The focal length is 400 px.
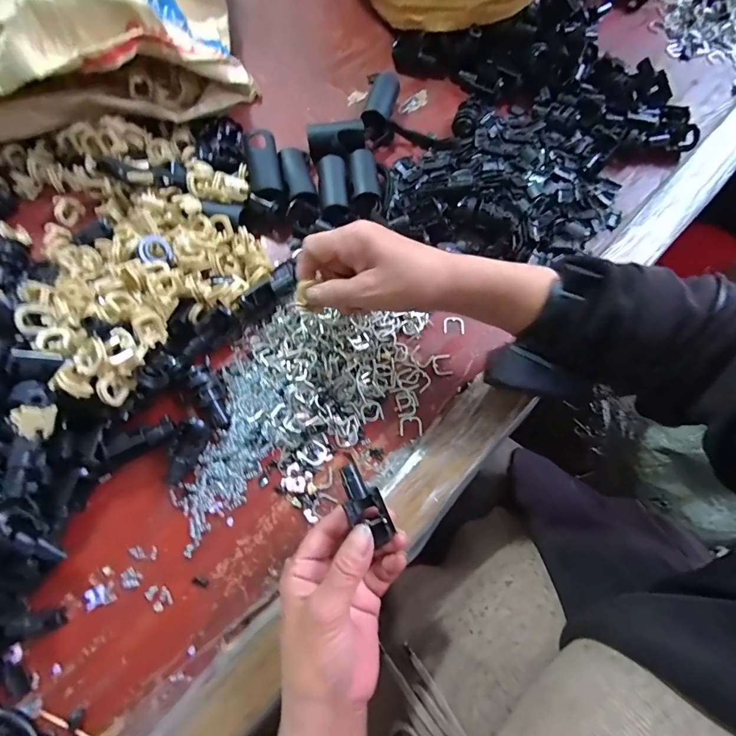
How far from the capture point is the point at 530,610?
0.265 meters

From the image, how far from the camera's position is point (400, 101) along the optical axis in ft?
1.557

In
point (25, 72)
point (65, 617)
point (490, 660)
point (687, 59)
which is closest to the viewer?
point (490, 660)

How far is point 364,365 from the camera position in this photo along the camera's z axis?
351mm

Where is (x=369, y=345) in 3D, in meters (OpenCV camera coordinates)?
(0.001, -0.020, 0.354)

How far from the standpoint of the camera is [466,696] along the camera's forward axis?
24.7 centimetres

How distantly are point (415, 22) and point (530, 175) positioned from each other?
0.774 ft

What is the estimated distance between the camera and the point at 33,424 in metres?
0.272

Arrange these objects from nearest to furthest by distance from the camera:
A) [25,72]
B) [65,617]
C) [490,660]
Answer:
[490,660], [65,617], [25,72]

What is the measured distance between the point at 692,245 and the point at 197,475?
0.878m

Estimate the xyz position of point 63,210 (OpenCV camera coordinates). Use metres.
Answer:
(-0.300, -0.155, 0.390)

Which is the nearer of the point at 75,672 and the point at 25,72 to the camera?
the point at 75,672

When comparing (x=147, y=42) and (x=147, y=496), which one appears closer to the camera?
(x=147, y=496)

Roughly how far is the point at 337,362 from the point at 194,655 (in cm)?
23.8

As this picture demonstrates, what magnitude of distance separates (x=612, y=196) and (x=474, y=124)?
16.8 cm

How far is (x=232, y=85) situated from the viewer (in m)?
0.387

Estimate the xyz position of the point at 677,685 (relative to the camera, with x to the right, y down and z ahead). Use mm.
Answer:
(120, 122, 153)

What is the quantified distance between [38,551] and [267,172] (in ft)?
1.192

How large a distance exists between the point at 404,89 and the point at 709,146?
0.464 meters

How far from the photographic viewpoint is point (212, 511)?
0.310 metres

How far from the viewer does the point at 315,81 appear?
0.487m

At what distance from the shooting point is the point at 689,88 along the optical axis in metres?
0.487
